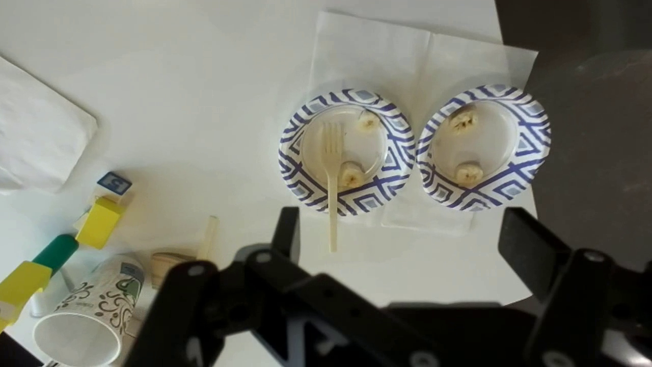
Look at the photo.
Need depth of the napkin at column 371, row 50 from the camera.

0.392 meters

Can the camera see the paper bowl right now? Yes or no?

yes

